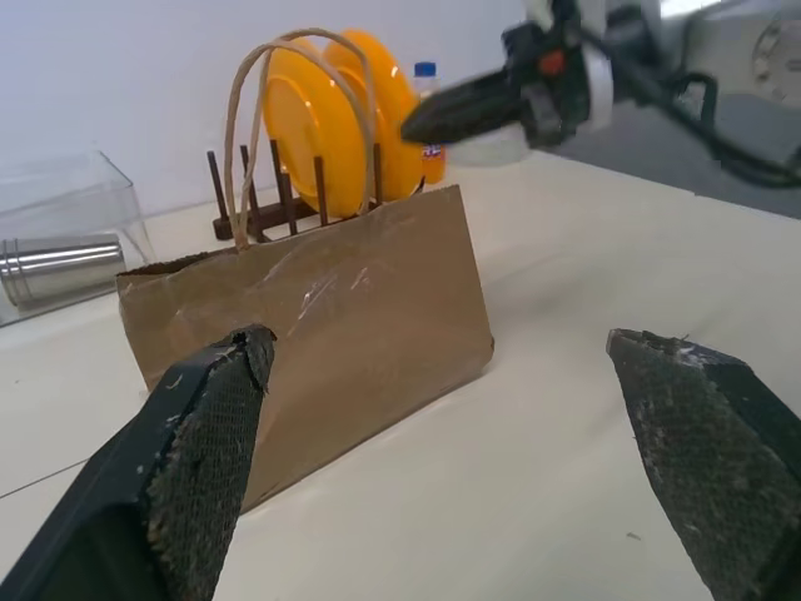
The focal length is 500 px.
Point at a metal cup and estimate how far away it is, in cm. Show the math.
Position in the image: (48, 268)
Endpoints: (60, 236), (63, 296)
Size in the image = √((63 - 60)² + (296 - 236)²) = 60 px
True size ≈ 5.4 cm
Depth = focal length · true size / size in the image = 500 · 5.4 / 60 = 45.0 cm
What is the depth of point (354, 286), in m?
0.278
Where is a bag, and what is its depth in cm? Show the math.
Position in the image: (371, 301)
Endpoints: (139, 366), (441, 189)
Size in the image = √((441 - 139)² + (366 - 189)²) = 350 px
True size ≈ 18.4 cm
Depth = focal length · true size / size in the image = 500 · 18.4 / 350 = 26.3 cm
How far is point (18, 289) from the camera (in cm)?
42.0
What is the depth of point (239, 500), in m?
0.084
